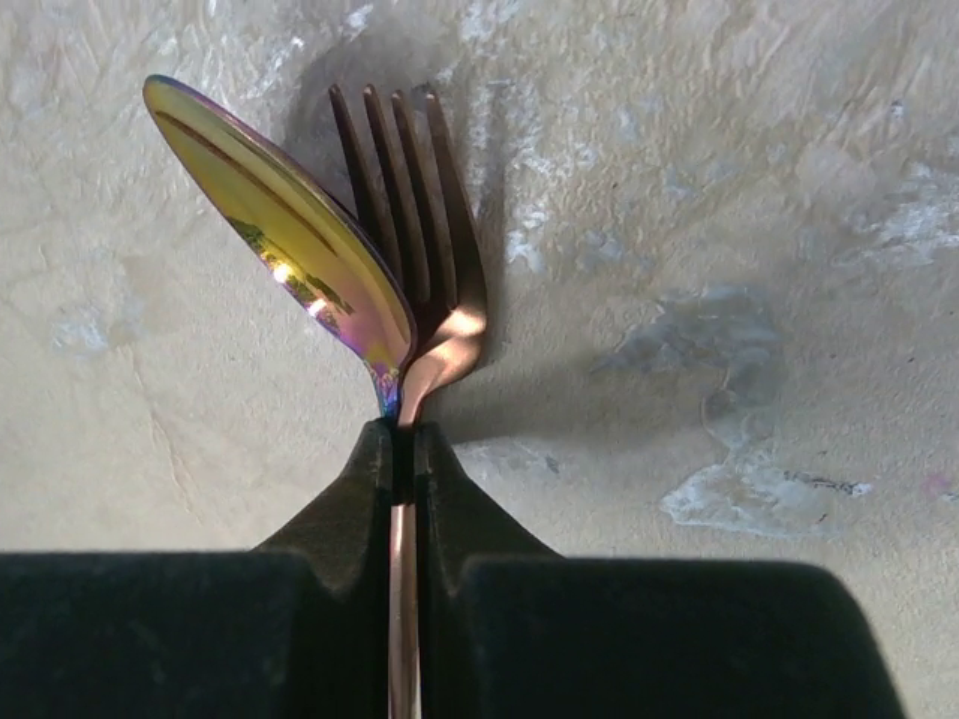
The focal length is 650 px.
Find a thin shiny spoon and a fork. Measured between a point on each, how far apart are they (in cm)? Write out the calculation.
Thin shiny spoon: pixel (295, 228), depth ≈ 12.1 cm
Fork: pixel (438, 276), depth ≈ 12.8 cm
Gap in the image plane ≈ 2.8 cm
Depth gap = 12.8 - 12.1 = 0.7 cm
Total distance = √(gap in the image plane² + depth gap²) = √(2.8² + 0.7²) = 2.9 cm
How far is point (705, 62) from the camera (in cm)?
9.8
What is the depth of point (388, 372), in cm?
13.7
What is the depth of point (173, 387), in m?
0.178
